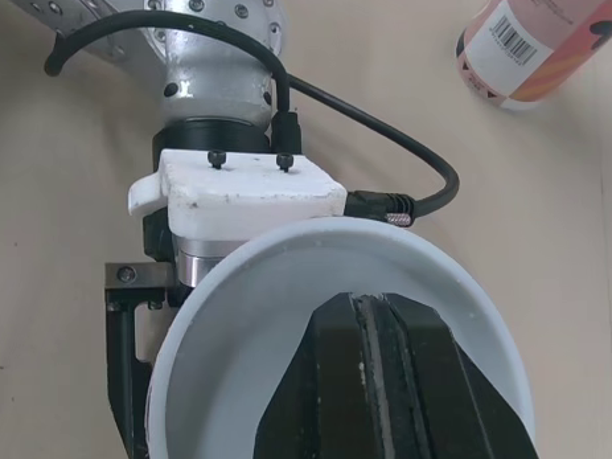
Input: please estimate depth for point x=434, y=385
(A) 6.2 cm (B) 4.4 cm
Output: (A) 6.2 cm
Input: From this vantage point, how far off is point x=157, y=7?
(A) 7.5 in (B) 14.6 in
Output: (A) 7.5 in
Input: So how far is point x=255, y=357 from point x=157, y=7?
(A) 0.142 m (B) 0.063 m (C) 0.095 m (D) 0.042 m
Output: (A) 0.142 m
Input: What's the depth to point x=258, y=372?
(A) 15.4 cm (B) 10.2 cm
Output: (B) 10.2 cm
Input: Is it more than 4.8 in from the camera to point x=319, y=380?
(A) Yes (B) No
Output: (B) No
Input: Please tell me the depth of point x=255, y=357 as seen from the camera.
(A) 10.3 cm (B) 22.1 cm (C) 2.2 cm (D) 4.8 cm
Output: (A) 10.3 cm
